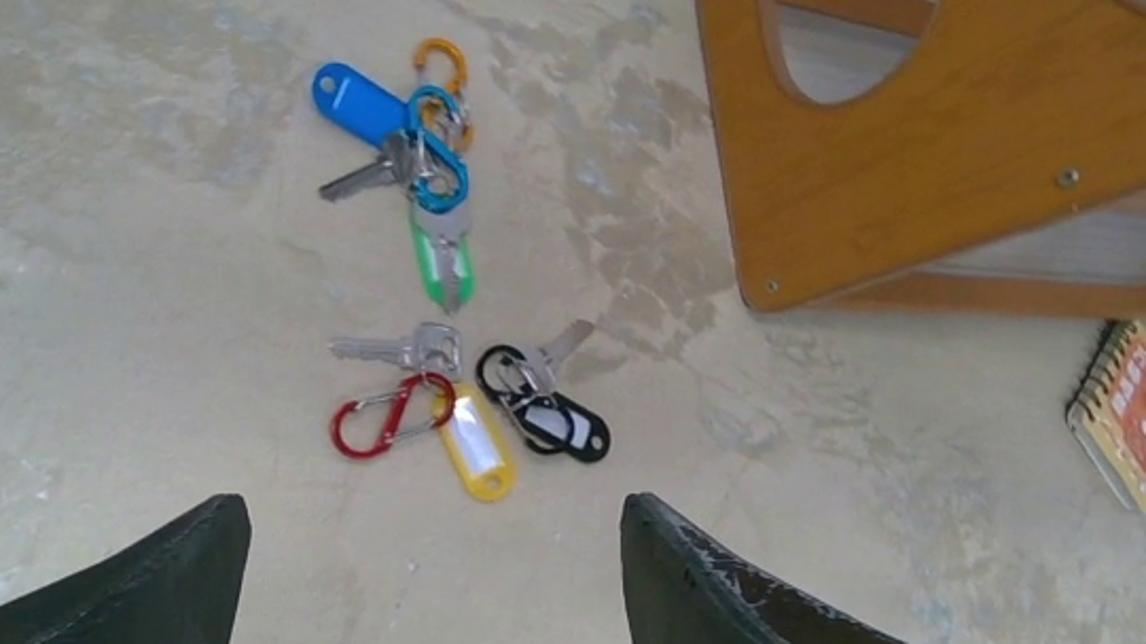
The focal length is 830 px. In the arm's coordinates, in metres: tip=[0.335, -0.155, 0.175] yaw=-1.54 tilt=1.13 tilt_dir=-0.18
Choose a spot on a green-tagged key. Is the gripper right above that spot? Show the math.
Green-tagged key: at (437, 231)
Spot straight below the gripper: (260, 549)
Offset right in the image ≈ 0.062 m
Offset up in the image ≈ 0.128 m
Image right, in the arm's axes = (cos(yaw), sin(yaw)) = (cos(-1.54), sin(-1.54)) = (0.031, -1.000)
Image up, in the arm's axes = (-sin(yaw), cos(yaw)) = (1.000, 0.031)
Move = offset right · image right + offset up · image up = 0.062 · (0.031, -1.000) + 0.128 · (1.000, 0.031) = (0.130, -0.058) m
Goal = tip + move = (0.335, -0.155) + (0.130, -0.058) = (0.465, -0.213) m
Distance to move = √(0.130² + (-0.058)²) = 0.142 m
Lined up (within 0.02 m)? 0.142 ≥ 0.02, so no
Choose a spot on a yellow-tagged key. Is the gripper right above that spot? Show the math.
Yellow-tagged key: at (484, 464)
Spot straight below the gripper: (260, 549)
Offset right in the image ≈ 0.084 m
Offset up in the image ≈ 0.034 m
Image right, in the arm's axes = (cos(yaw), sin(yaw)) = (cos(-1.54), sin(-1.54)) = (0.031, -1.000)
Image up, in the arm's axes = (-sin(yaw), cos(yaw)) = (1.000, 0.031)
Move = offset right · image right + offset up · image up = 0.084 · (0.031, -1.000) + 0.034 · (1.000, 0.031) = (0.037, -0.083) m
Goal = tip + move = (0.335, -0.155) + (0.037, -0.083) = (0.372, -0.238) m
Distance to move = √(0.037² + (-0.083)²) = 0.091 m
Lined up (within 0.02 m)? 0.091 ≥ 0.02, so no
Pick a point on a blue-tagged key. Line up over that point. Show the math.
Blue-tagged key: at (348, 98)
Spot straight below the gripper: (260, 549)
Offset right in the image ≈ 0.019 m
Offset up in the image ≈ 0.173 m
Image right, in the arm's axes = (cos(yaw), sin(yaw)) = (cos(-1.54), sin(-1.54)) = (0.031, -1.000)
Image up, in the arm's axes = (-sin(yaw), cos(yaw)) = (1.000, 0.031)
Move = offset right · image right + offset up · image up = 0.019 · (0.031, -1.000) + 0.173 · (1.000, 0.031) = (0.174, -0.014) m
Goal = tip + move = (0.335, -0.155) + (0.174, -0.014) = (0.509, -0.169) m
Distance to move = √(0.174² + (-0.014)²) = 0.175 m
Lined up before the move (within 0.02 m)? 0.175 ≥ 0.02, so no
